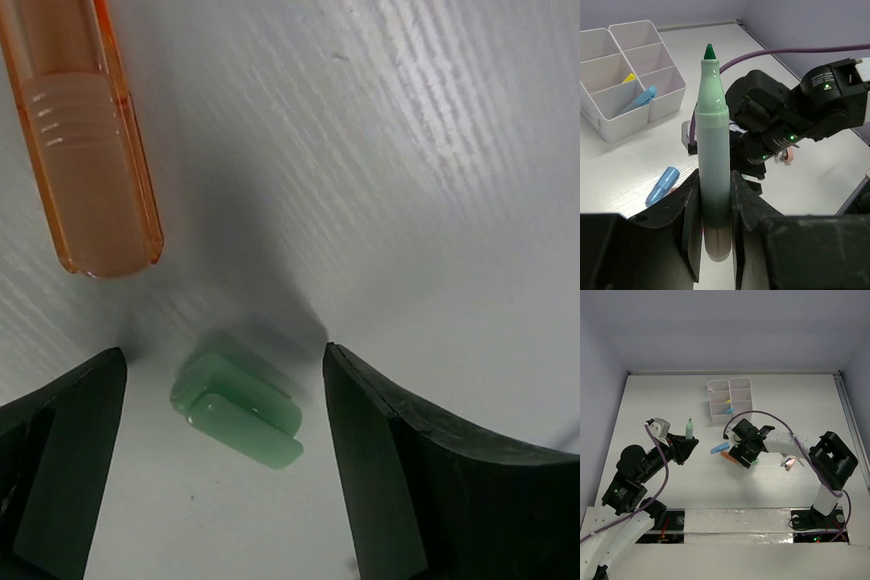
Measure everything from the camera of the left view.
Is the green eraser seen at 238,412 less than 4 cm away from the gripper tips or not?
Yes.
